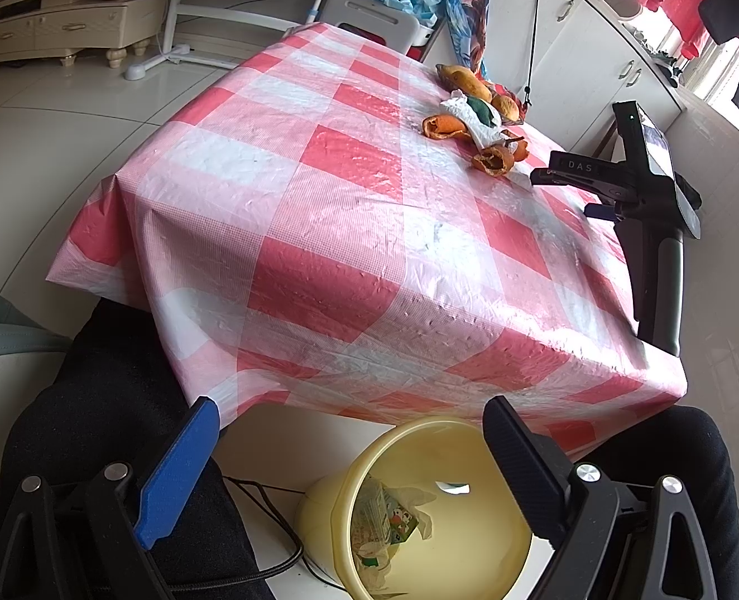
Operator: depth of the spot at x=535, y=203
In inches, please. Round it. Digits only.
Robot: 11
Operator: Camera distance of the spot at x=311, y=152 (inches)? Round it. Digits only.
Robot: 6
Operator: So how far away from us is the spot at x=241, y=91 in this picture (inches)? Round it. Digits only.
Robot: 7
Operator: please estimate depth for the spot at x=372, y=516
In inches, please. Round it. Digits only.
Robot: 15
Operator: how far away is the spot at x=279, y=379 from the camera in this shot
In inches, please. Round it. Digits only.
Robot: 10
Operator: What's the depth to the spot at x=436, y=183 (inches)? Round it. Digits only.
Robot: 8
